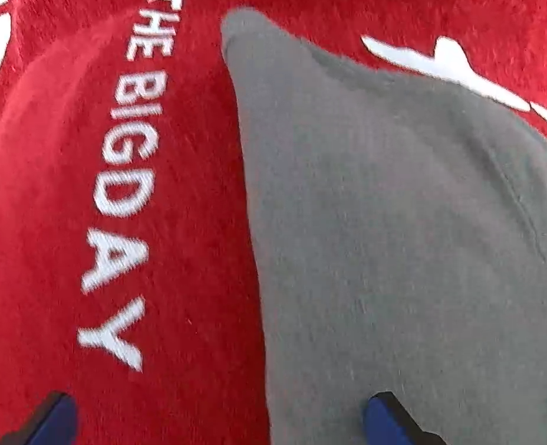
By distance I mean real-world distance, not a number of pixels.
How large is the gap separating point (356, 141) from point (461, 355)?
0.099 meters

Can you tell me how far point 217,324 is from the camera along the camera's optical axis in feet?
0.527

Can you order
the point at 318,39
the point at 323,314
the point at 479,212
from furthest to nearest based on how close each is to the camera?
the point at 318,39 > the point at 479,212 > the point at 323,314

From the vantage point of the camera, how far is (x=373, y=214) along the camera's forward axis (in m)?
0.139

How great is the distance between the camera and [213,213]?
0.602 feet

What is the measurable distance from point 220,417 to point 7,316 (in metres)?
0.132

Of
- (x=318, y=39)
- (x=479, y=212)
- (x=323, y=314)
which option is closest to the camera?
(x=323, y=314)

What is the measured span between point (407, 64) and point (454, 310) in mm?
213

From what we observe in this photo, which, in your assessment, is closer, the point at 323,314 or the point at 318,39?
the point at 323,314

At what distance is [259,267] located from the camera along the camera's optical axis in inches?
5.35

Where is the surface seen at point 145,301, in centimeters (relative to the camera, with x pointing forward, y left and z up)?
(16.2, 6.1, -3.7)

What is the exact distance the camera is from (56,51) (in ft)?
0.827

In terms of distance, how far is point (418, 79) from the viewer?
0.203 metres

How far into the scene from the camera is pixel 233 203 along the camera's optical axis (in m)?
0.187

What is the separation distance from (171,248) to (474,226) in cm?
14.6

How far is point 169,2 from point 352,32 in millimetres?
149

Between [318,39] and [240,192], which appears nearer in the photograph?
[240,192]

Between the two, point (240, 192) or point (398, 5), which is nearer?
point (240, 192)

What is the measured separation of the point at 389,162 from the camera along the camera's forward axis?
0.505ft

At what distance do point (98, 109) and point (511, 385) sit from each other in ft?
0.910

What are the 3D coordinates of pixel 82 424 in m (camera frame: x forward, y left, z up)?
(0.138, 0.092, -0.097)

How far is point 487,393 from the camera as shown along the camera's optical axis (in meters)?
0.119

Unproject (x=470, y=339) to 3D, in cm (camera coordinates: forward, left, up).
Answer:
(12.6, -8.2, -4.3)
